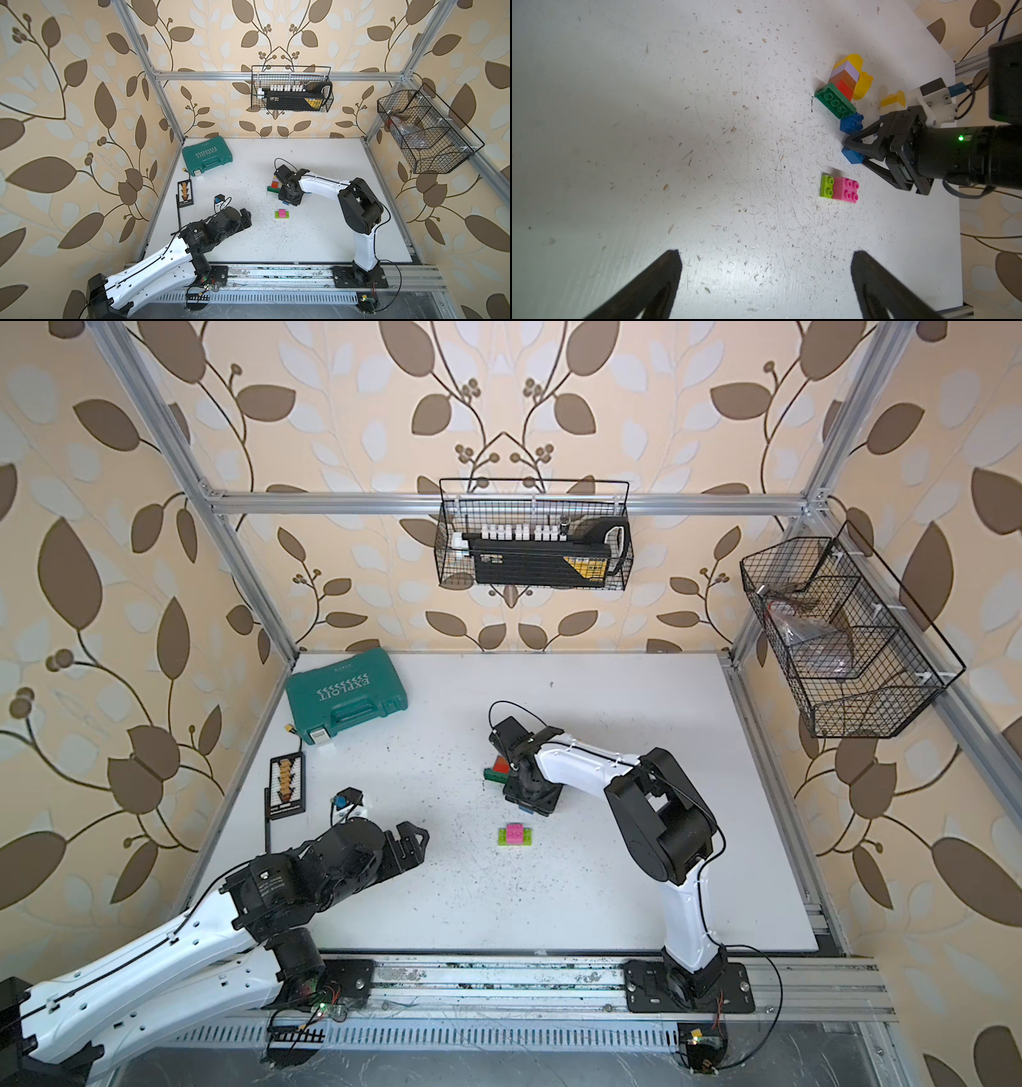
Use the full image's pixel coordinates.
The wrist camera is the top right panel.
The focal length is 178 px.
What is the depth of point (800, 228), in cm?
25.0
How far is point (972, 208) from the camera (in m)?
0.547
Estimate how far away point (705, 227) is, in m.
0.192
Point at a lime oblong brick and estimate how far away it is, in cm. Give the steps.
Pixel: (826, 186)
Opposite edges: (826, 197), (828, 175)
Apparent size = sqrt((828 - 826)^2 + (197 - 175)^2) = 22 px
Actual size ≈ 3.2 cm
Distance from the camera = focal length * actual size / apparent size = 178 * 3.2 / 22 = 25.9 cm
